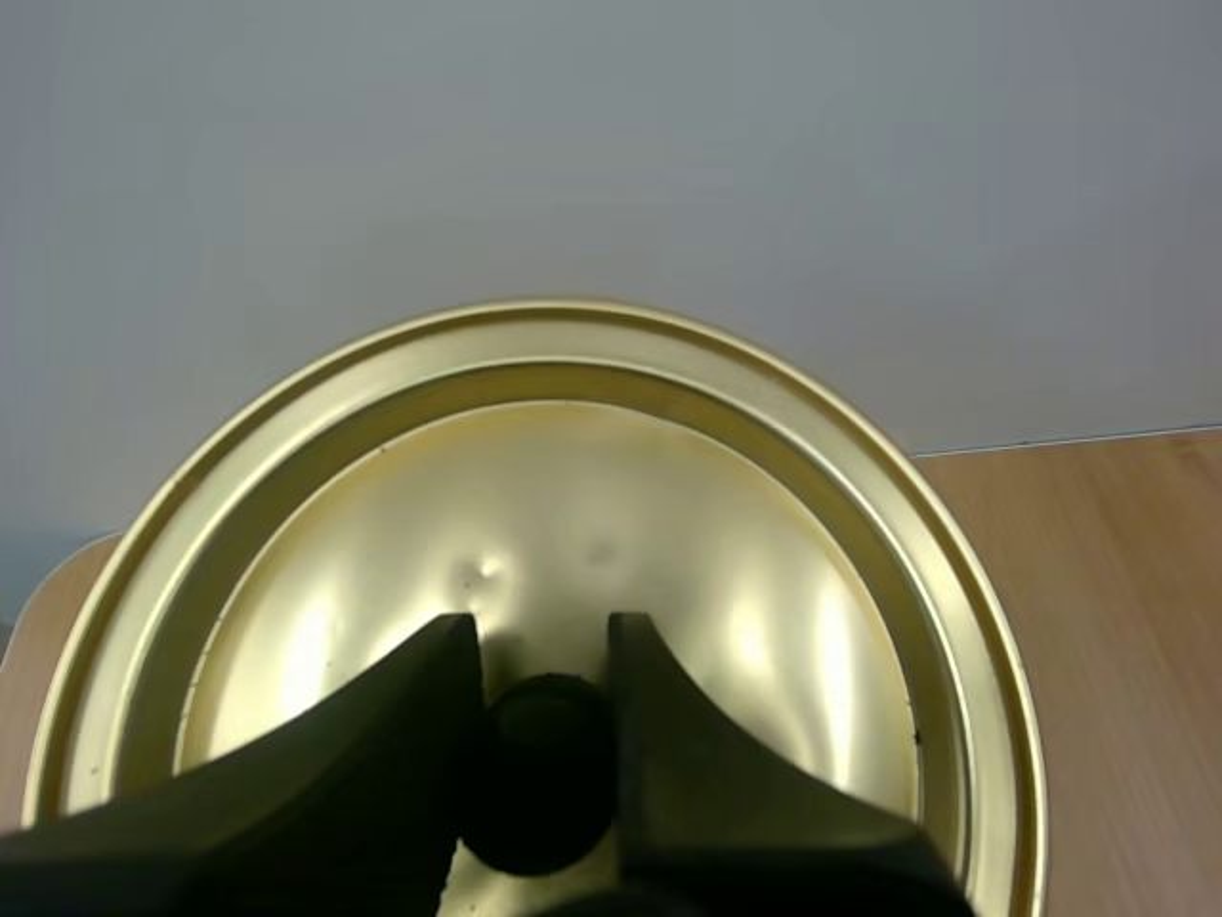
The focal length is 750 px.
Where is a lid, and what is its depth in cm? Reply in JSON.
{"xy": [531, 467], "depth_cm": 15.1}
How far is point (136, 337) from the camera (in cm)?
24.5
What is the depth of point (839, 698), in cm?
13.7
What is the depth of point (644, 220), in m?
0.217
